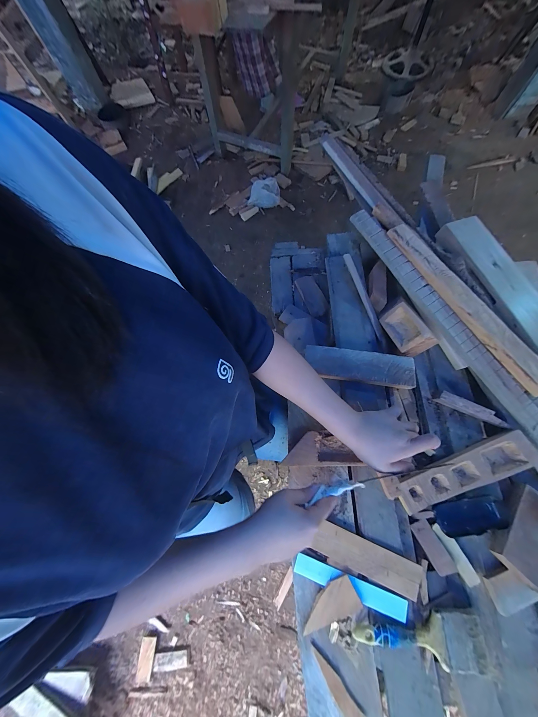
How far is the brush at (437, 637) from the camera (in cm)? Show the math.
Opposite edges: (353, 638), (484, 638)
True size across the line of sight: about 20.8 cm
Size in pixels = 484 - 353 = 131 px
Focal length: about 230 px
Depth = focal length * true size / size in pixels = 230 * 20.8 / 131 = 36.5 cm
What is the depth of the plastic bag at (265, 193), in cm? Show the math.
Opposite edges: (249, 197), (280, 197)
True size across the line of sight: about 19.9 cm
Size in pixels = 280 - 249 = 31 px
Depth = focal length * true size / size in pixels = 230 * 19.9 / 31 = 147.6 cm
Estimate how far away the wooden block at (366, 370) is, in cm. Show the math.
Opposite edges: (304, 356), (415, 373)
True size across the line of sight: about 23.8 cm
Size in pixels = sqrt((415 - 304)^2 + (373 - 356)^2) = 112 px
Depth = focal length * true size / size in pixels = 230 * 23.8 / 112 = 48.9 cm
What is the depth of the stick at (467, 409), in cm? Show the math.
Opposite edges: (437, 397), (510, 427)
True size across the line of sight: about 15.7 cm
Size in pixels = sqrt((510 - 437)^2 + (427 - 397)^2) = 79 px
Depth = focal length * true size / size in pixels = 230 * 15.7 / 79 = 45.7 cm
